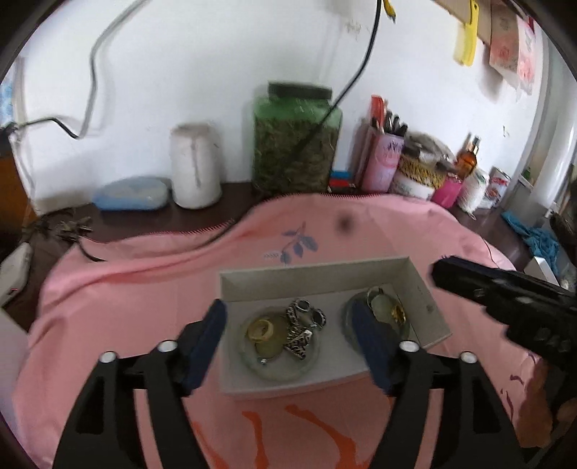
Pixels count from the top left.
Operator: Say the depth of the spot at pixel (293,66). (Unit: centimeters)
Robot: The camera is 24.3 cm from the spot at pixel (293,66).
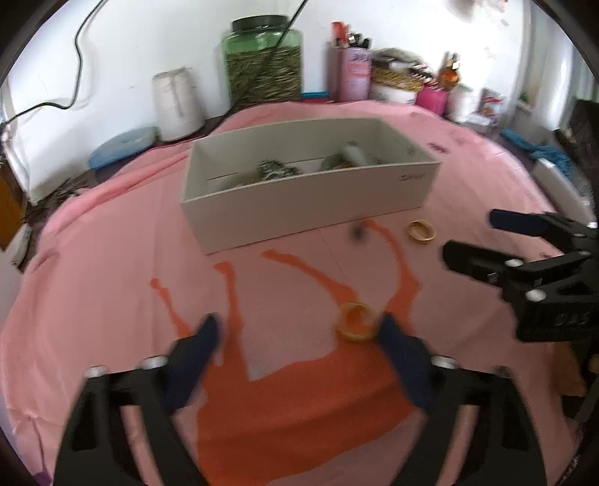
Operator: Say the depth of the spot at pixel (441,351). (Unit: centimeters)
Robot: The camera is 10.7 cm from the spot at pixel (441,351).
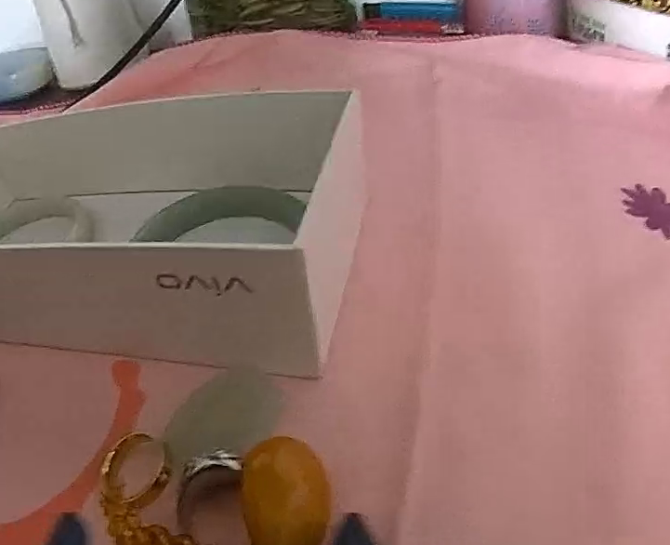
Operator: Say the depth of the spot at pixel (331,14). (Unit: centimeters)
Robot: The camera is 33.2 cm from the spot at pixel (331,14).
